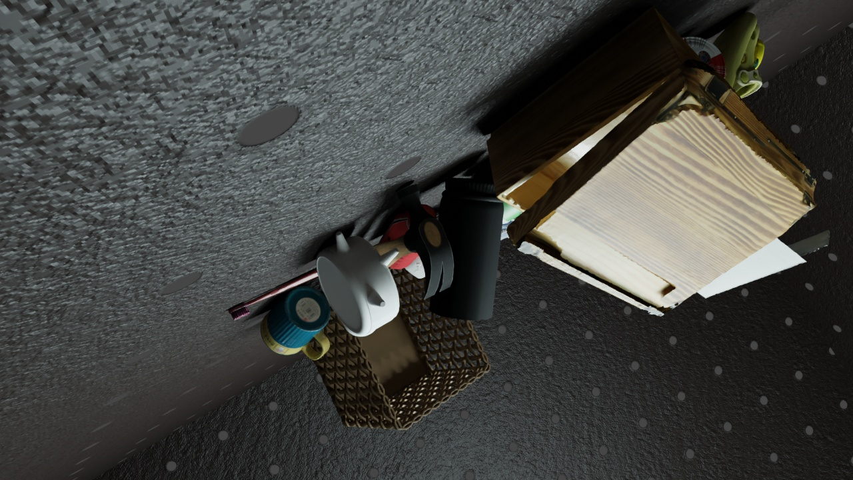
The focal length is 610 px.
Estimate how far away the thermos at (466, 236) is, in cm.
81.7
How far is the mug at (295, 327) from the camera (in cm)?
99.6
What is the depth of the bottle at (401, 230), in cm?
87.9
